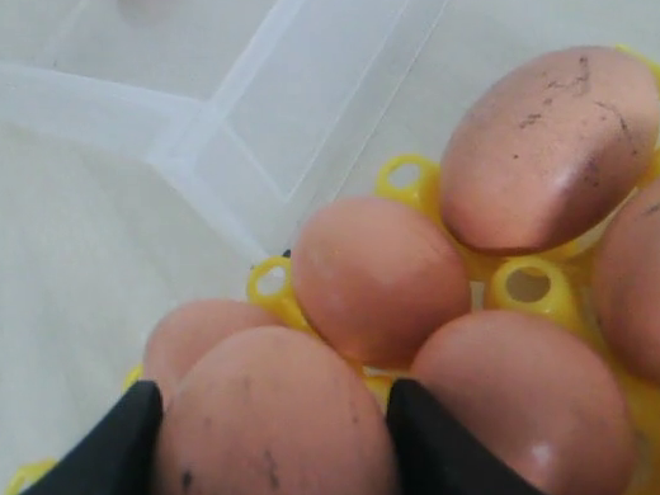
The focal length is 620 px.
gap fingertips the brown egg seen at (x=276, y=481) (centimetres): 3.6
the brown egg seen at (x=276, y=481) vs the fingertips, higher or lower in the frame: lower
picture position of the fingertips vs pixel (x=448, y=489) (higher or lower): higher
